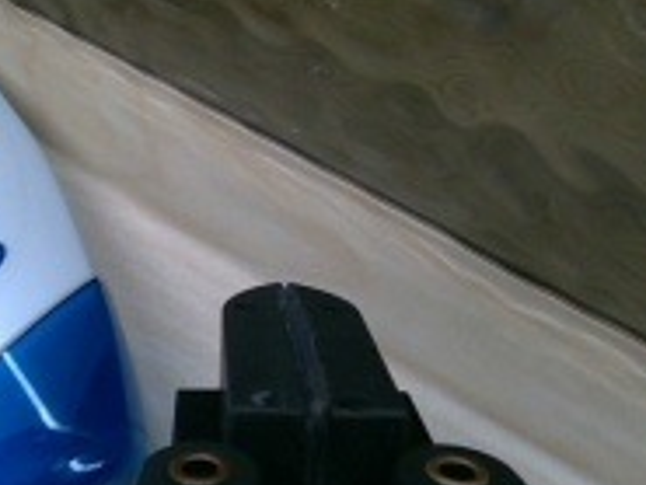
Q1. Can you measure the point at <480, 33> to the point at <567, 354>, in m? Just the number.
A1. 0.068

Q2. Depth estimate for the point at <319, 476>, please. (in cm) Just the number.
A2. 7.4

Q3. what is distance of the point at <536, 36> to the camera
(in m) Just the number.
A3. 0.124

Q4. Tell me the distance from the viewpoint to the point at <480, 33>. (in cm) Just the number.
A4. 13.0

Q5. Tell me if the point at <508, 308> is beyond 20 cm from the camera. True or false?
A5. false

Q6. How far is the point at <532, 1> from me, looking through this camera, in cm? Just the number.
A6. 12.0

